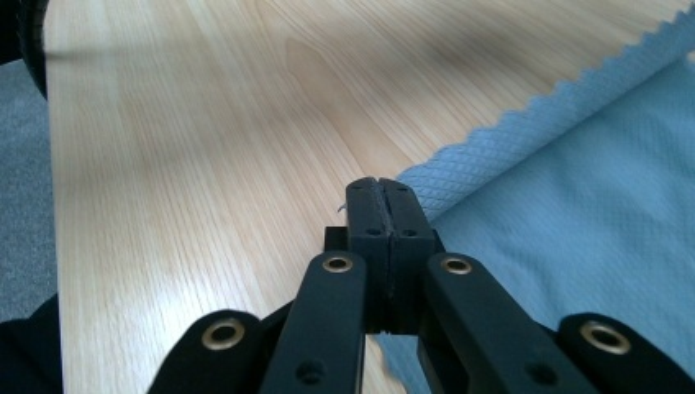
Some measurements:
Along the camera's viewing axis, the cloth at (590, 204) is 0.154 metres out.
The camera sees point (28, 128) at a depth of 0.829 metres.
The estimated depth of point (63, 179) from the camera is 0.162 metres.
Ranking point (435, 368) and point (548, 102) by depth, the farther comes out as point (548, 102).
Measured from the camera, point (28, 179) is 0.766 metres away.
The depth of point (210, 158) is 0.169 metres.
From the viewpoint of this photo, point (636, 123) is 0.182 metres away.
